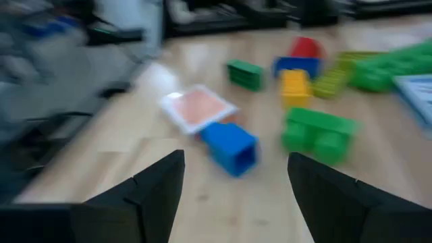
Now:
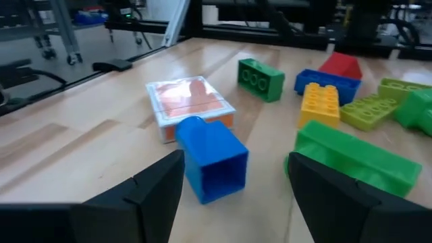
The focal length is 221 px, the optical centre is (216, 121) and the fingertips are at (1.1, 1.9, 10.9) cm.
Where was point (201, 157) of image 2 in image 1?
[227, 149]
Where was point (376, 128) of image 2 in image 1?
[338, 95]
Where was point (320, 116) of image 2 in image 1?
[298, 98]
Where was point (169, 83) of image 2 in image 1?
[177, 97]
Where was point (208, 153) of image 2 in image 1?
[231, 145]
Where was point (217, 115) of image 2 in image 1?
[225, 115]
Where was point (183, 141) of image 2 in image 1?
[212, 141]
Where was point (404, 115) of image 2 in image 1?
[356, 81]
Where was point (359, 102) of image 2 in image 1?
[323, 78]
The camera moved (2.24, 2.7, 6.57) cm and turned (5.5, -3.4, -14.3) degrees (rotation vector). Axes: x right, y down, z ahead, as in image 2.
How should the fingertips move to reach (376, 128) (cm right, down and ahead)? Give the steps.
Match in image 1: (338, 95)
Lens distortion: small
With the camera's turn undone = (338, 95) rotated by (-5.5, 3.4, 14.3) degrees = (356, 149)
Shift in y = 149 - 128 = 21 px
Pixels from centre = 149 - 121 = 28 px
Depth = (focal length × move down - pixels from centre × move ahead) / shift = (221 × 2.7 - 28 × 6.57) / 21 = (596.7 - 183.96) / 21 = 412.74 / 21 = 19.7 cm
Right of the camera ≈ 14.5 cm
Down from the camera ≈ 0.6 cm
Offset = (right, down, depth) - fingertips = (14.5, 0.6, 19.7) - (1.1, 1.9, 10.9) = (13.4, -1.3, 8.8) cm
Between the fingers? no
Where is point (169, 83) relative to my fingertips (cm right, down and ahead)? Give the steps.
Match in image 1: (177, 97)
Lens distortion: small
With the camera's turn undone = (177, 97) rotated by (-5.5, 3.4, 14.3) degrees = (195, 111)
Shift in y = 111 - 83 = 28 px
Pixels from centre = 111 - 121 = -10 px
Depth = (focal length × move down - pixels from centre × move ahead) / shift = (221 × 2.7 - (-10) × 6.57) / 28 = (596.7 - (-65.7)) / 28 = 662.4 / 28 = 23.7 cm
Right of the camera = (x - centre x) × depth / focal length = (169 - 216) × 23.7 / 221 = -5.0 cm
Down from the camera = (y - centre y) × depth / focal length = (83 - 121) × 23.7 / 221 = -4.1 cm
Offset = (right, down, depth) - fingertips = (-5.0, -4.1, 23.7) - (1.1, 1.9, 10.9) = (-6.1, -6.0, 12.8) cm
Between the fingers? no
